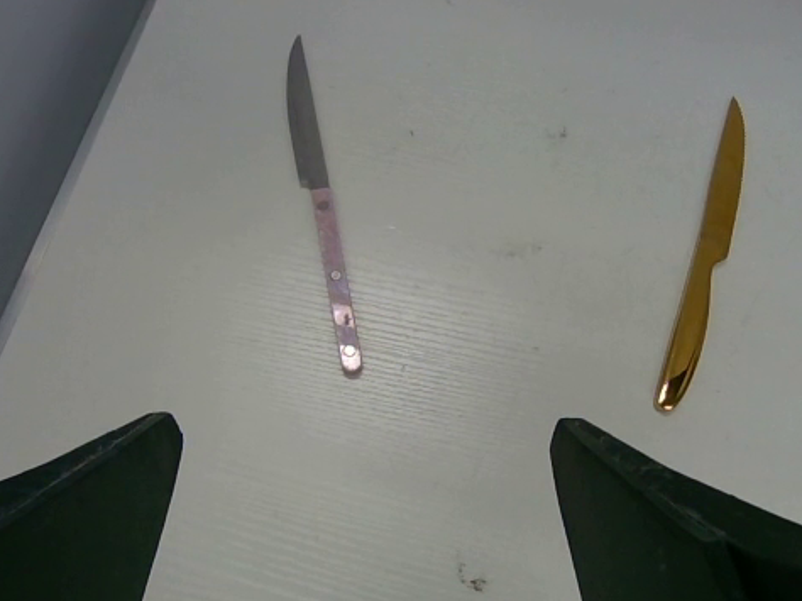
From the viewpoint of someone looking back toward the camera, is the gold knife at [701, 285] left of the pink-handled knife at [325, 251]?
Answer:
yes
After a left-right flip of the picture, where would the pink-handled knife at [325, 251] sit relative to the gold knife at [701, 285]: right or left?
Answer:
right
